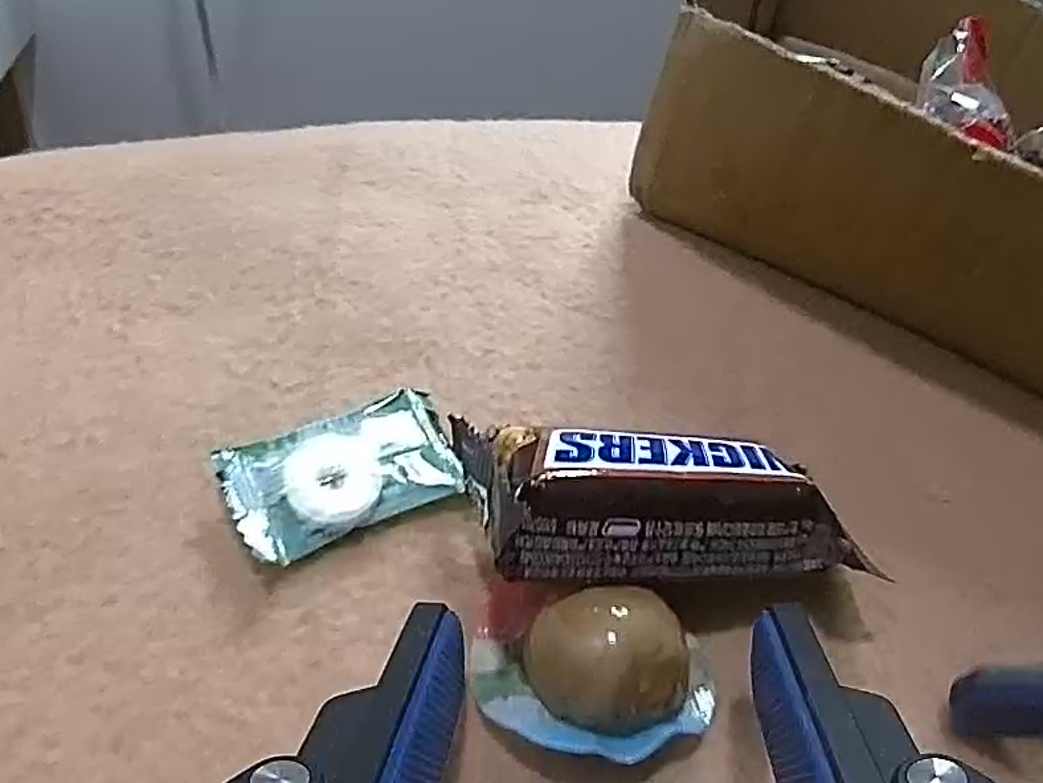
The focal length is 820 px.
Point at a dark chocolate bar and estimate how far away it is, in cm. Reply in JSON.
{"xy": [575, 505], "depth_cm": 12.3}
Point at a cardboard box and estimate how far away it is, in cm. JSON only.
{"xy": [796, 164], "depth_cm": 18.4}
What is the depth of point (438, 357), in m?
0.173
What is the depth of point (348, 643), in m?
0.130
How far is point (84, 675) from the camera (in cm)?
11.4
